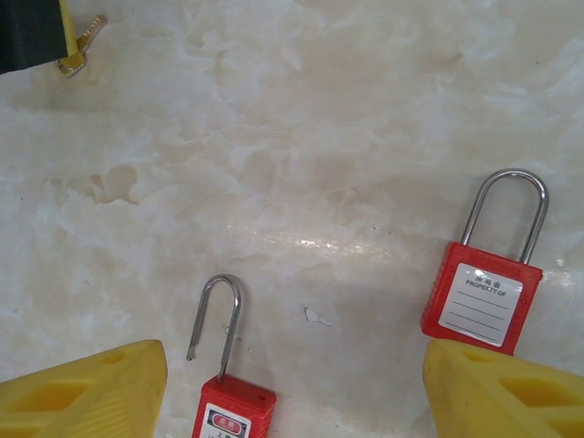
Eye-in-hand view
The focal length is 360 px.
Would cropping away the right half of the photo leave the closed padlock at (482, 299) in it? No
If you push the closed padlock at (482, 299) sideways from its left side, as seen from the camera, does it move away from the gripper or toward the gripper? Away from the gripper
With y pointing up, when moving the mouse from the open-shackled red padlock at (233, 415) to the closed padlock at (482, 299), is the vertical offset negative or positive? Positive
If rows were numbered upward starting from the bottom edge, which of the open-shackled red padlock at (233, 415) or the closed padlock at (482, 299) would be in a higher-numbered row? The closed padlock
